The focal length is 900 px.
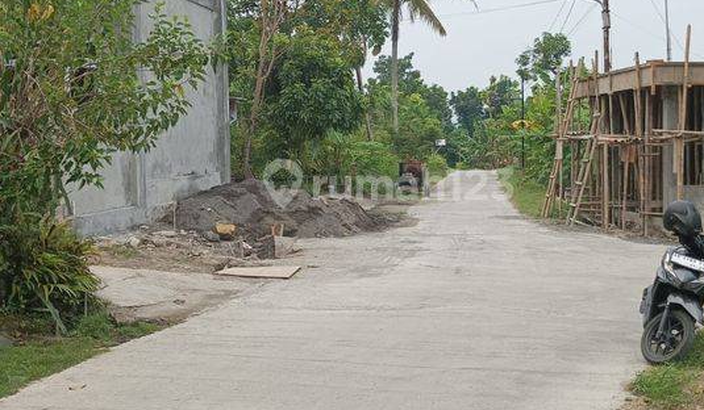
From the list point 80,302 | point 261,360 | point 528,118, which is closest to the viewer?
point 261,360

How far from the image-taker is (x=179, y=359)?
722 centimetres

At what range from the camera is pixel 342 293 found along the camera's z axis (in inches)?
433

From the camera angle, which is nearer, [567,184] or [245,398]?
[245,398]

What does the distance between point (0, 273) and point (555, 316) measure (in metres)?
5.51

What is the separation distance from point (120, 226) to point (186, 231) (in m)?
1.37

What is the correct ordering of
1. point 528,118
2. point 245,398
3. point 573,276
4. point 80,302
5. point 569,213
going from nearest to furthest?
point 245,398, point 80,302, point 573,276, point 569,213, point 528,118

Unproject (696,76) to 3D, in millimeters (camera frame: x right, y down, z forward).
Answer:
(6453, -2400, 16466)

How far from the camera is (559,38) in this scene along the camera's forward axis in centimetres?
5486

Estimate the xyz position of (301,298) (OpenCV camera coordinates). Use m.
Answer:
(-0.58, 1.10, 10.58)

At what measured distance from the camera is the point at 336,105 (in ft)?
78.2

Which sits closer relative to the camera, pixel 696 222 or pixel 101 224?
pixel 696 222

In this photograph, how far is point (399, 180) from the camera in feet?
106

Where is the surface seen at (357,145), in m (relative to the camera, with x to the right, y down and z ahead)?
(0.18, -1.99, 29.65)

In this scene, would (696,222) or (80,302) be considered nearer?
(696,222)

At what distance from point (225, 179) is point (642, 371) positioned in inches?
587

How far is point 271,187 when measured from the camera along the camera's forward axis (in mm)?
22094

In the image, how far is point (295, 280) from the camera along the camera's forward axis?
40.1ft

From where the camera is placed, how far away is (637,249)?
51.7 ft

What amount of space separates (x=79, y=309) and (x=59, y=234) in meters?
0.78

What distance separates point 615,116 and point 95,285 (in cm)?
1460

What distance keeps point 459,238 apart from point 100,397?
12.1 metres

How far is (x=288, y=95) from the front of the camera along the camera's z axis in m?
23.7
